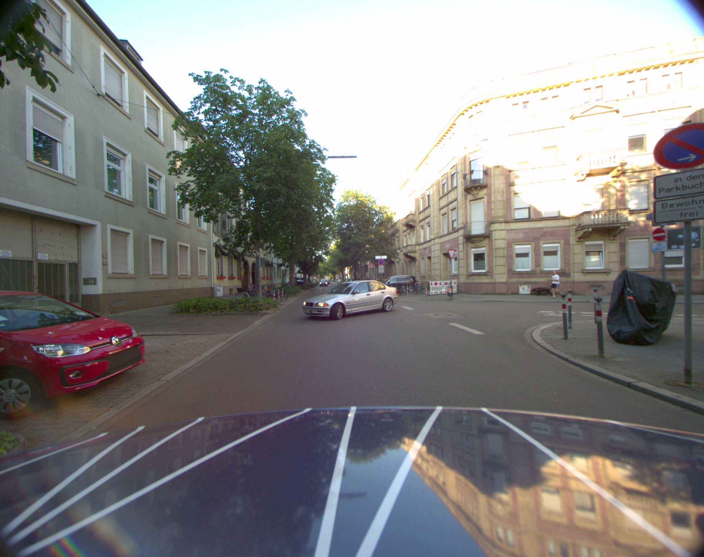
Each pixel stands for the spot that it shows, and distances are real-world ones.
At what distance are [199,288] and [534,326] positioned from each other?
19697 millimetres

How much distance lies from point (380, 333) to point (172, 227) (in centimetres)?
1485

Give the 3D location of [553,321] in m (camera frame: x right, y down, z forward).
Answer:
(7.07, 1.52, 8.80)

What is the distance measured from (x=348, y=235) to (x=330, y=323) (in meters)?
25.5

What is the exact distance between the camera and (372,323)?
29.0 feet

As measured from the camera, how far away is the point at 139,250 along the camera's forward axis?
41.6 ft

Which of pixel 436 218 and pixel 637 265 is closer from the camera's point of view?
pixel 637 265

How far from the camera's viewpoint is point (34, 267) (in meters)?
8.71

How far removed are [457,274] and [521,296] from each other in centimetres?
470

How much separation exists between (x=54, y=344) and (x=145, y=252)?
1195 centimetres

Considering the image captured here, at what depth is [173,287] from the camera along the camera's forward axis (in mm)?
15372

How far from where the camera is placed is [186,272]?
17.0 m

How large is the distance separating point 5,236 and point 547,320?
59.3 ft

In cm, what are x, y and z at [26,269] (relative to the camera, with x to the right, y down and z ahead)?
(-1076, -28, 849)

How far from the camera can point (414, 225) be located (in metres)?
29.4

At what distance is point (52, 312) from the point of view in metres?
4.09

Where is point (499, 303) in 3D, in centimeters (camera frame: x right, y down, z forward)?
(900, 153, 1533)

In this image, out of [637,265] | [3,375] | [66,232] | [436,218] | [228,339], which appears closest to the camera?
[3,375]

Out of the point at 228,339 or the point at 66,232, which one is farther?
the point at 66,232

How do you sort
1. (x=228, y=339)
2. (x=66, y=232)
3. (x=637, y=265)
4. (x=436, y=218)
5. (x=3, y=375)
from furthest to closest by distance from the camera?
(x=436, y=218)
(x=637, y=265)
(x=66, y=232)
(x=228, y=339)
(x=3, y=375)

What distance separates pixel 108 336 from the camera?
13.2ft

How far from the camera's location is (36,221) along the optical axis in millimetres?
8826

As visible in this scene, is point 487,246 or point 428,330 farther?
point 487,246
